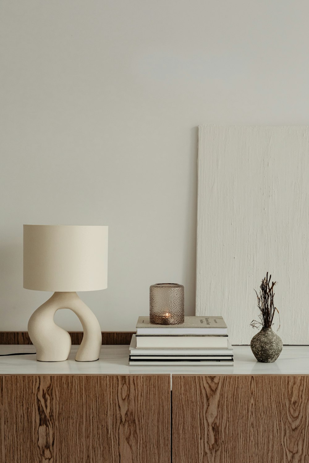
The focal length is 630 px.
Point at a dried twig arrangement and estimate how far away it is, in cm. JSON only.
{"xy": [266, 304], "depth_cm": 182.9}
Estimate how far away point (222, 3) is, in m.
2.033
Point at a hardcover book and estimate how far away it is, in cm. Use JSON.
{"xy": [178, 350], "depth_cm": 176.6}
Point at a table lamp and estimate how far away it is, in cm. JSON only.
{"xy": [64, 277], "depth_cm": 176.0}
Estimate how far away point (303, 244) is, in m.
2.020
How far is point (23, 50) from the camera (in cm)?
203.8
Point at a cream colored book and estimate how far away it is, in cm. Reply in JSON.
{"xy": [184, 327], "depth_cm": 178.6}
